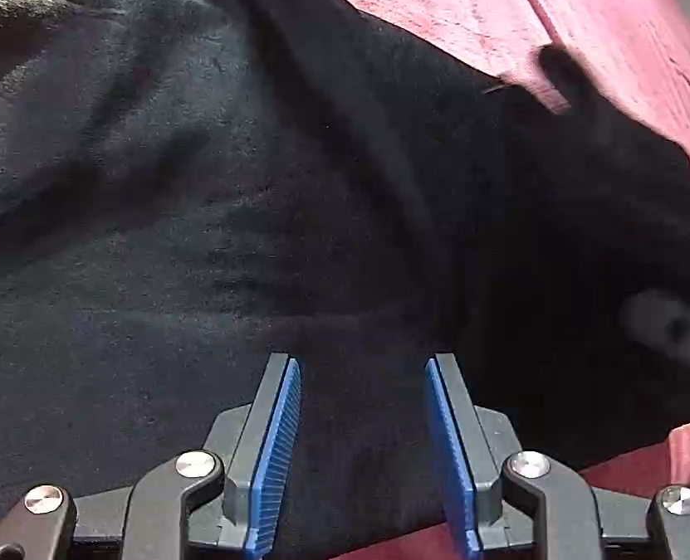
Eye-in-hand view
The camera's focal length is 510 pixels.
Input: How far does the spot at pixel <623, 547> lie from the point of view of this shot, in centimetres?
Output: 6.2 cm
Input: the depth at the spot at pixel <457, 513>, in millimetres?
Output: 76 mm
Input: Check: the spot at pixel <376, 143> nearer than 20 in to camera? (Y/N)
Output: Y
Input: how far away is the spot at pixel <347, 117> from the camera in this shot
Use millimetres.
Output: 200 mm
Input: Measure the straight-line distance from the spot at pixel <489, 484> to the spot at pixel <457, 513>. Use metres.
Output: 0.007 m
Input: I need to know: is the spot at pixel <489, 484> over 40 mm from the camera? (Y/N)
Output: Y
